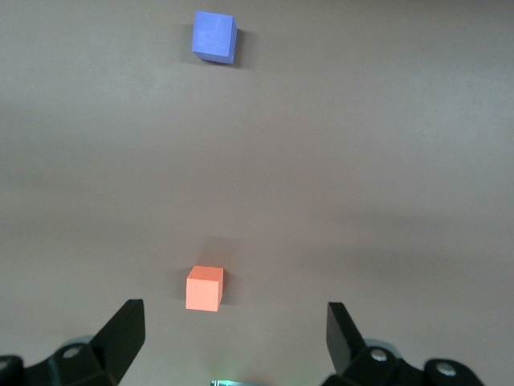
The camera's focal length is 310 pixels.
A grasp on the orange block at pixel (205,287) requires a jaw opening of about 6.7cm.
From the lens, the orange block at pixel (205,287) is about 57.7cm away.
